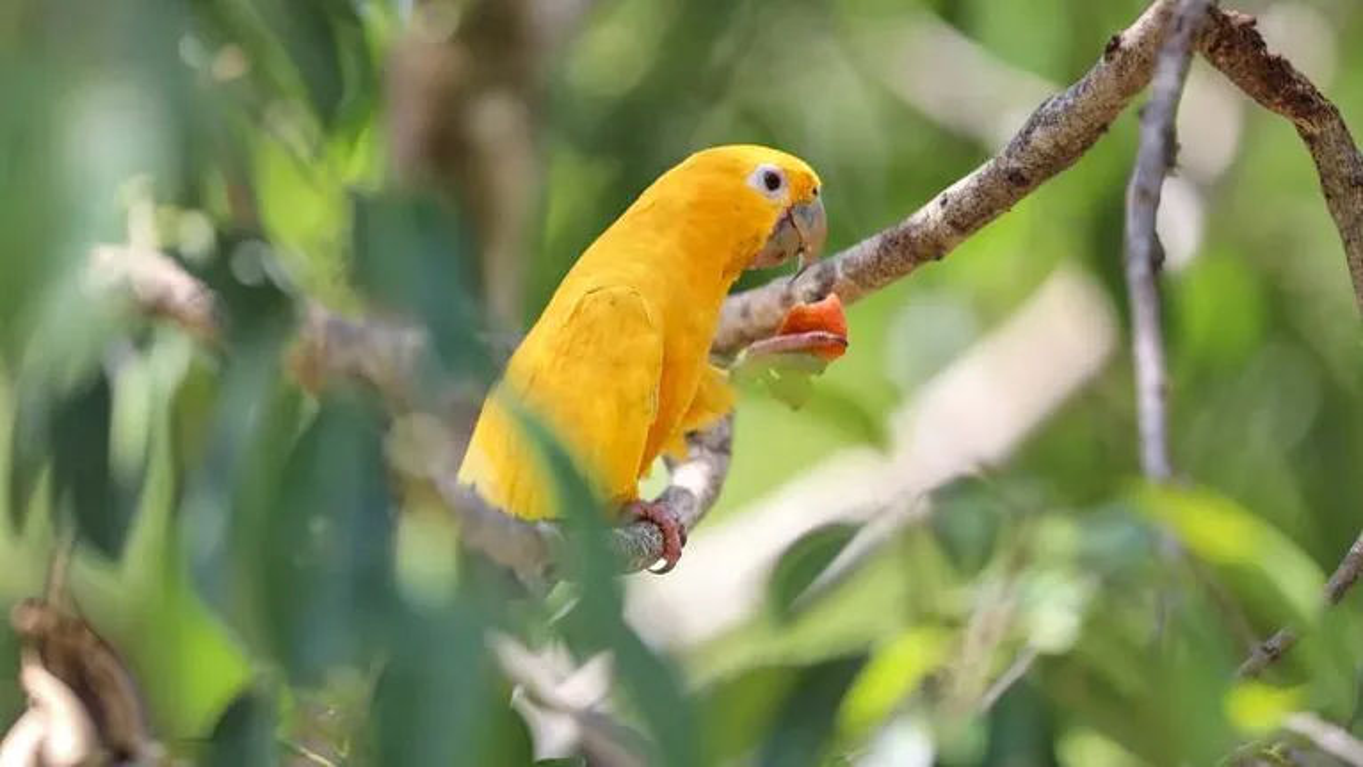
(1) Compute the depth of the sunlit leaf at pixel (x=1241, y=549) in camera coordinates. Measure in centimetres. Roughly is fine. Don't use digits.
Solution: One hundred twenty-six centimetres.
